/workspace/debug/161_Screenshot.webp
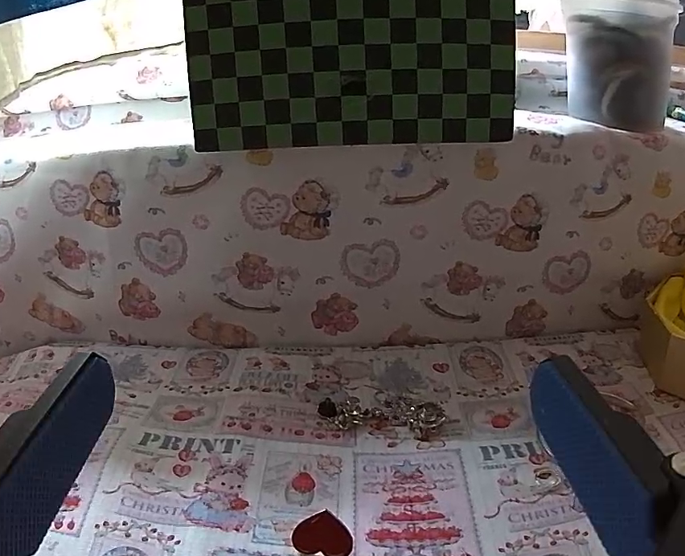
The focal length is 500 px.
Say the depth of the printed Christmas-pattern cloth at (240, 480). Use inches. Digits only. 8.6
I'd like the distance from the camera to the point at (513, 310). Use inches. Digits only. 12.6
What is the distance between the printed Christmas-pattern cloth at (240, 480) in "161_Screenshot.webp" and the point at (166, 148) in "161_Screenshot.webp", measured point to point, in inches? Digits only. 7.5
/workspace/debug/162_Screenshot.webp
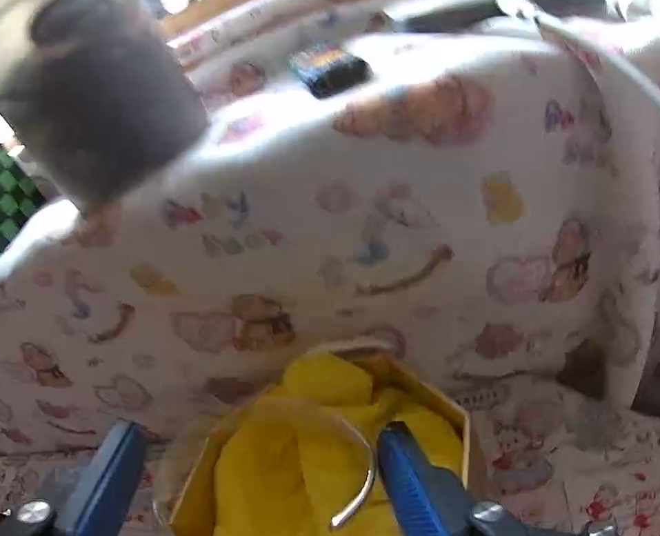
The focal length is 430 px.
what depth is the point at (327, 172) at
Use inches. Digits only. 5.0
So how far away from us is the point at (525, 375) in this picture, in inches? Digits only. 7.5
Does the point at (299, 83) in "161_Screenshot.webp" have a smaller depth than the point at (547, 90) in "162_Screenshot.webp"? no
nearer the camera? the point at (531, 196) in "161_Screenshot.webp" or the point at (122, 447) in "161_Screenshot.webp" point at (122, 447) in "161_Screenshot.webp"
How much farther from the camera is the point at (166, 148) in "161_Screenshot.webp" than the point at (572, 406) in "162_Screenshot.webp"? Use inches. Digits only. 4.0
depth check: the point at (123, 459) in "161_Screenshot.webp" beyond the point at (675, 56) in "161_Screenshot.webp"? no
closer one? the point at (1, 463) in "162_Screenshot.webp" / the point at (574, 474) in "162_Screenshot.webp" point at (574, 474) in "162_Screenshot.webp"
